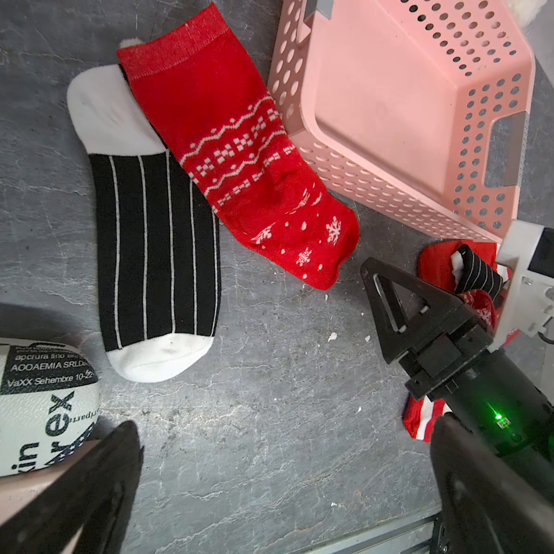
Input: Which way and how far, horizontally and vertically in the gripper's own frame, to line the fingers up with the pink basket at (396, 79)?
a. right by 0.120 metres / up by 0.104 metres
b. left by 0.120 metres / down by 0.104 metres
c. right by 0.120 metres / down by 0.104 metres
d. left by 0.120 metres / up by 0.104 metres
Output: a
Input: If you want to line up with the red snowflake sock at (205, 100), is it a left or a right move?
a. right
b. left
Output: b
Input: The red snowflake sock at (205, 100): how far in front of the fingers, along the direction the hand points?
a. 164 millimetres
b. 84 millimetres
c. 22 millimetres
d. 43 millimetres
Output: a
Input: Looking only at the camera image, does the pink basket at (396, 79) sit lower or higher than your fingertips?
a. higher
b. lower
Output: a
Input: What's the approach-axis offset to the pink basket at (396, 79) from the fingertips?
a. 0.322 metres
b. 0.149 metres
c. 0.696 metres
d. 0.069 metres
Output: a
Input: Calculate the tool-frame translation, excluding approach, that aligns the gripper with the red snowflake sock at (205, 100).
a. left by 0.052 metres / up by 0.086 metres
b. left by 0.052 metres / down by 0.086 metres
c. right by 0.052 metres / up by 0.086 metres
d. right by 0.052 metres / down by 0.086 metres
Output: a
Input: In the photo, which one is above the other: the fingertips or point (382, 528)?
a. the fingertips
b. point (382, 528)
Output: a
